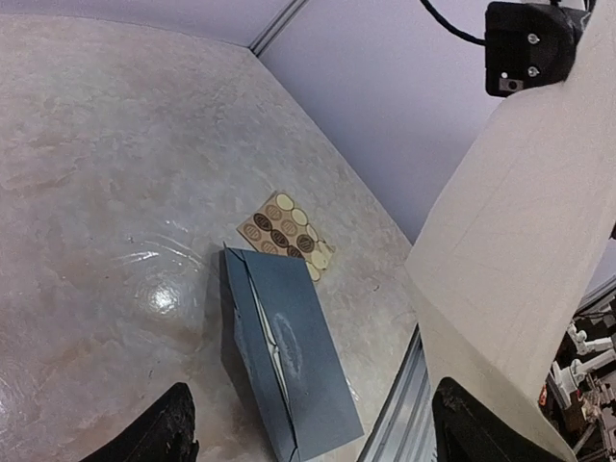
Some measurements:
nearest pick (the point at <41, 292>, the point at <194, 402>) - the point at <41, 292>
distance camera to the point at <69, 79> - 11.9 in
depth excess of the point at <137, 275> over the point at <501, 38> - 3.6 in
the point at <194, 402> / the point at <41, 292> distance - 5.5 in
